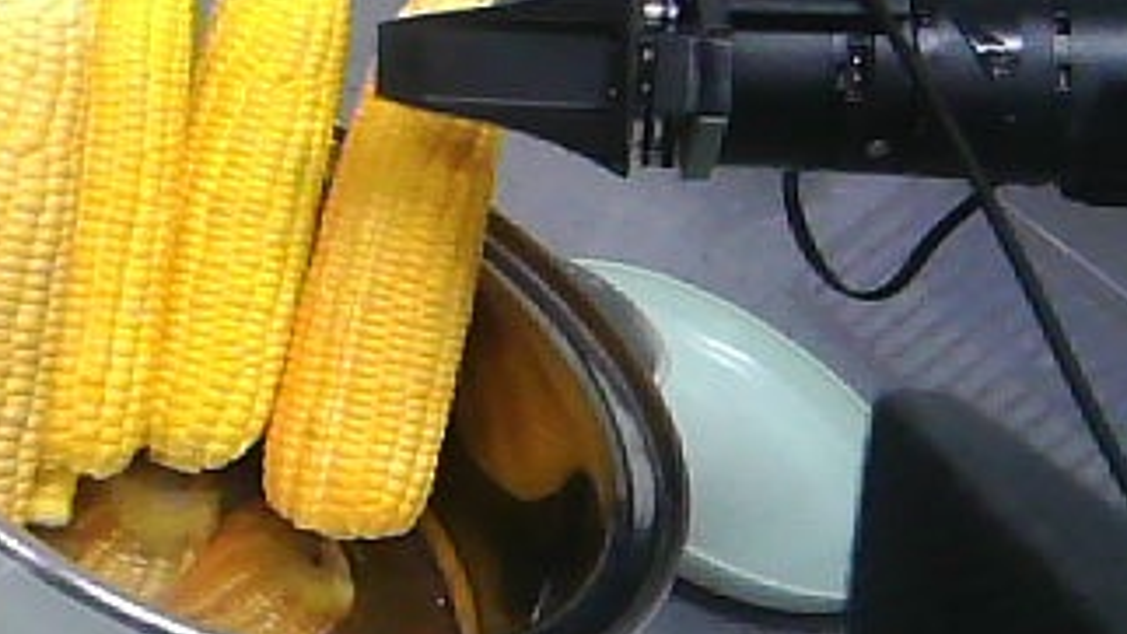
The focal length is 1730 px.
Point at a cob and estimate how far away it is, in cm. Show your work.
Pixel: (365, 401)
Opposite edges: (301, 299), (463, 340)
Size in pixels = √((463 − 301)² + (340 − 299)²) = 167 px
Real size ≈ 4.9 cm
Distance from the camera = focal length × real size / size in pixels = 1730 × 4.9 / 167 = 50.8 cm
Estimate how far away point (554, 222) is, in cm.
87.1
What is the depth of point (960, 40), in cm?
46.0
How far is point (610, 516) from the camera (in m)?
0.456
